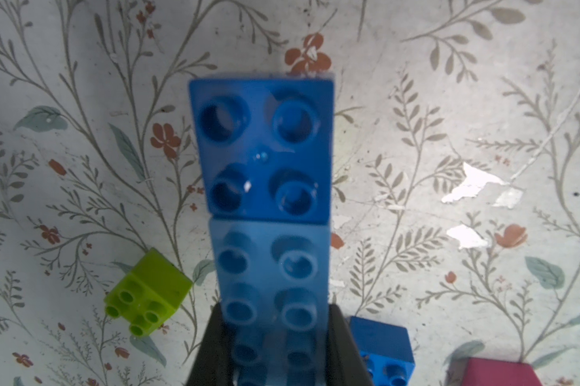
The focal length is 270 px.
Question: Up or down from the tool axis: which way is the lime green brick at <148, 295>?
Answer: down

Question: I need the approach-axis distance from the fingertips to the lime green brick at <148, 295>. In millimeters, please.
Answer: 35 mm

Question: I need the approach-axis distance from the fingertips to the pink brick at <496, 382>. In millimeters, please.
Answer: 14 mm

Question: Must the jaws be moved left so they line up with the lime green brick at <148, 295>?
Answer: yep

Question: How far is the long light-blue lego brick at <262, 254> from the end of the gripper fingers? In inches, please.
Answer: 1.7 in

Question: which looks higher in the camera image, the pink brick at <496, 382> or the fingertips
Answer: the fingertips

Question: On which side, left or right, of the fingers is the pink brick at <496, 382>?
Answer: right

